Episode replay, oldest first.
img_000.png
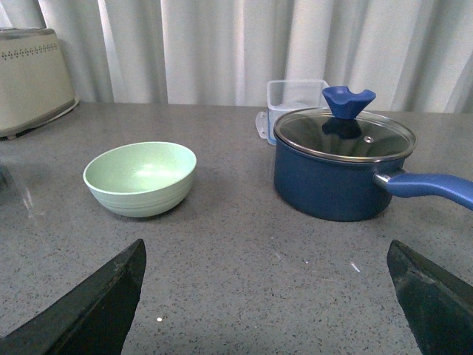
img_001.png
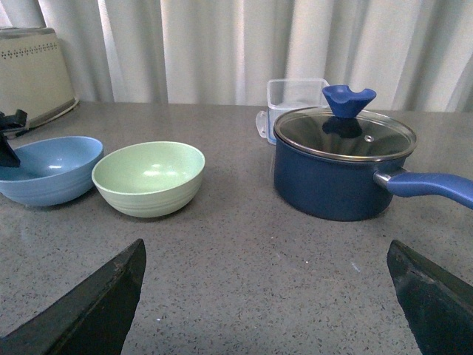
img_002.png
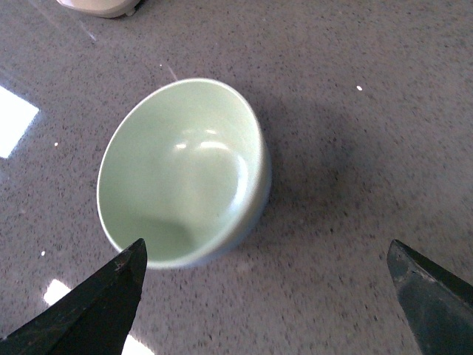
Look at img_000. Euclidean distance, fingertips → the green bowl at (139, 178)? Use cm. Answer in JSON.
{"estimate_cm": 35.1}
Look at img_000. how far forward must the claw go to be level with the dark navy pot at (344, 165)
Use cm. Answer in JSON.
{"estimate_cm": 20.5}
